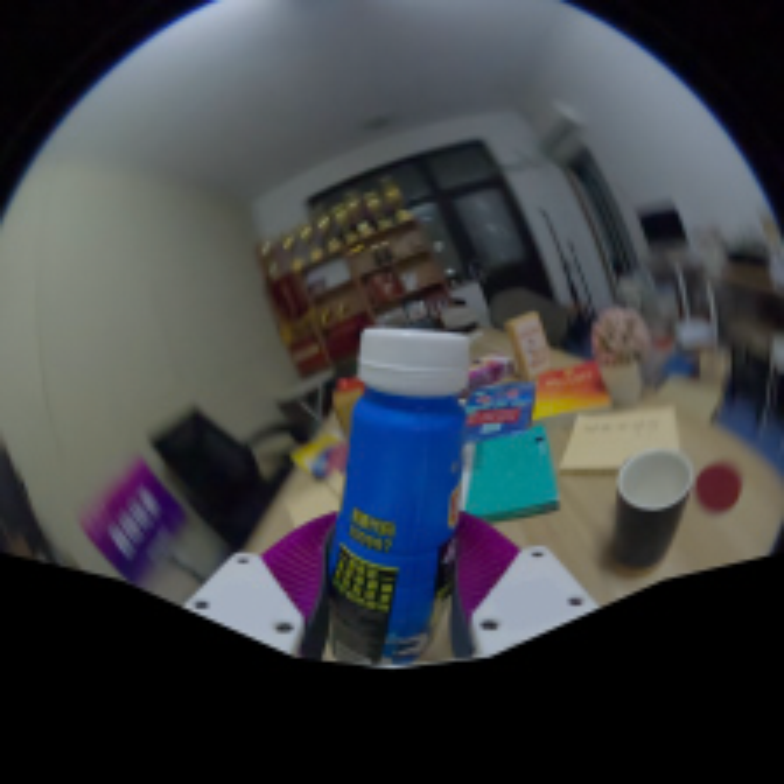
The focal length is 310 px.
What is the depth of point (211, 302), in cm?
210.7
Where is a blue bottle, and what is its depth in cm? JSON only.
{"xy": [393, 544], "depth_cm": 9.2}
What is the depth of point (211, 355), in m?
1.989
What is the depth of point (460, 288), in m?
3.227
